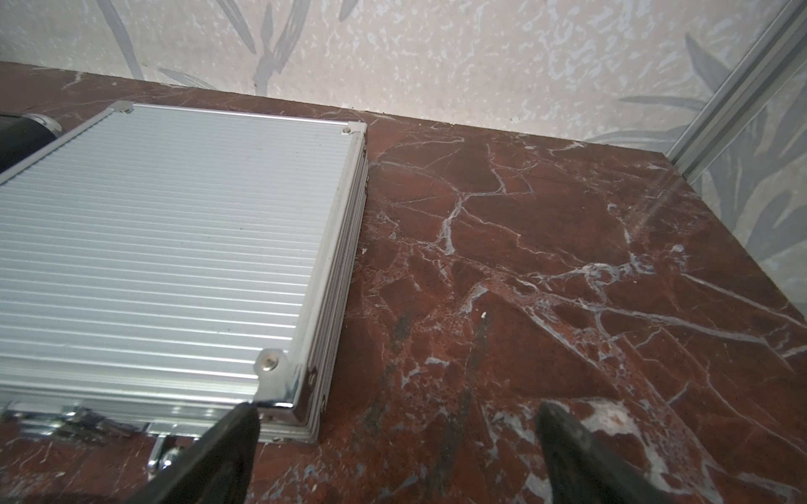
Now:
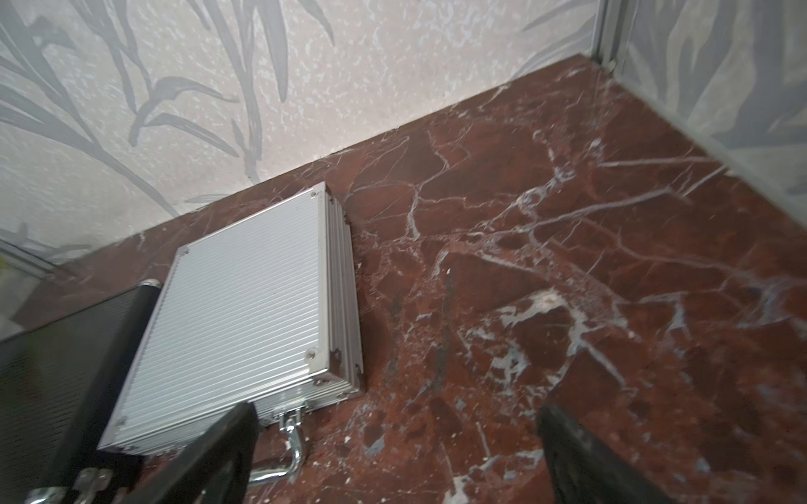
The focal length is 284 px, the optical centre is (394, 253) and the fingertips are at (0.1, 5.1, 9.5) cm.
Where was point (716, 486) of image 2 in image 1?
out of view
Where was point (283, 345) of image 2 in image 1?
[223, 319]
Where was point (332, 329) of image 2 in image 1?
[319, 331]
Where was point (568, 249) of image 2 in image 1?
[644, 359]
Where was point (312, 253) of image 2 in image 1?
[321, 199]
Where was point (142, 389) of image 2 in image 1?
out of view
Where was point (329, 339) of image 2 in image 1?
[311, 347]
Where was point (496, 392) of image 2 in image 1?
out of view
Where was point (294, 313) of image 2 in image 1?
[263, 274]
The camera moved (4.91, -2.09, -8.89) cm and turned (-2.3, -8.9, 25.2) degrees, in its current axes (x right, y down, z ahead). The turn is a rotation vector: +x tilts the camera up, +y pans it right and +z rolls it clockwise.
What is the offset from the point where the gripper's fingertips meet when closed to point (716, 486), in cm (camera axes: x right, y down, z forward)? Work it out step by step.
In image 1: out of view, so can't triangulate
Depth by eye ~ 14.9 cm
Right of the camera ~ 17.0 cm
Down from the camera ~ 11.4 cm
From the fingertips = (right, down, depth) - fingertips = (17.0, 11.4, 14.9) - (0.1, 5.1, 9.5) = (16.9, 6.3, 5.4) cm
Would closing now pinch that exact spot? no
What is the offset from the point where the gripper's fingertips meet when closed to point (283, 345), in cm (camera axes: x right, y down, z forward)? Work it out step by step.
In image 1: (223, 319)
Lens distortion: small
With the camera's turn undone = (223, 319) rotated by (2.3, 8.9, -25.2) degrees = (316, 356)
Shift in x = 316 - 283 = 33 px
Pixels from centre = 316 - 394 = -78 px
Depth = (focal length * move right - pixels from centre * move ahead) / shift = (284 * 4.91 - (-78) * (-8.89)) / 33 = (1394.44 - 693.42) / 33 = 701.02 / 33 = 21.2 cm
Right of the camera ~ -8.3 cm
Down from the camera ~ 6.4 cm
From the fingertips = (right, down, depth) - fingertips = (-8.3, 6.4, 21.2) - (0.1, 5.1, 9.5) = (-8.4, 1.3, 11.7) cm
Would closing now pinch that exact spot? no
